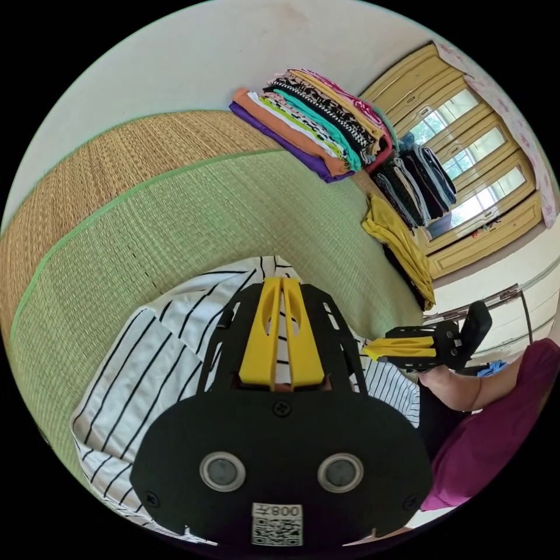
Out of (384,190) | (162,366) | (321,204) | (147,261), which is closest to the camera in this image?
(162,366)

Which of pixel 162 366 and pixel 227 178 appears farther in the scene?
pixel 227 178

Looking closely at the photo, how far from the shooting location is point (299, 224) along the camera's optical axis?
332 mm

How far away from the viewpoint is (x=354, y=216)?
1.605ft

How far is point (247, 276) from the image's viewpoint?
22.0 cm

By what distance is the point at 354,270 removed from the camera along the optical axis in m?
0.38

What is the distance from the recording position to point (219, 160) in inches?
11.21

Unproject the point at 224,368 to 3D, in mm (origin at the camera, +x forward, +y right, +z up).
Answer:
(64, -25, -36)

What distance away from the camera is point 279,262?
25.6cm

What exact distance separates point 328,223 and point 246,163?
25.2 centimetres

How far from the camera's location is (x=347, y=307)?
0.32 meters

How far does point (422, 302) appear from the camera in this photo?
1.676ft

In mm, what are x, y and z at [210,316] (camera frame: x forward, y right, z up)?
(181, -85, -37)

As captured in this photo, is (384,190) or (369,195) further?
(384,190)

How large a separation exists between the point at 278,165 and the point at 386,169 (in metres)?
0.94

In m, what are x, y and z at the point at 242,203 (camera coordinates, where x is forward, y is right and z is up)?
(0.277, -0.073, 0.150)

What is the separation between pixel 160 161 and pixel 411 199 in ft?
4.22

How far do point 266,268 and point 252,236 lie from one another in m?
0.07

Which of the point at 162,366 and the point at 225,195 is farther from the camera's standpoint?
the point at 225,195

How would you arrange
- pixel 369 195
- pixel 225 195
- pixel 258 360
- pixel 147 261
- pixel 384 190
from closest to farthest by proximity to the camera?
pixel 258 360 → pixel 147 261 → pixel 225 195 → pixel 369 195 → pixel 384 190

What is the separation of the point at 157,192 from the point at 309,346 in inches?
12.18

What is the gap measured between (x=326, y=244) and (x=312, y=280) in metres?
0.11

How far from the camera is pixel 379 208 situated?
0.56 m
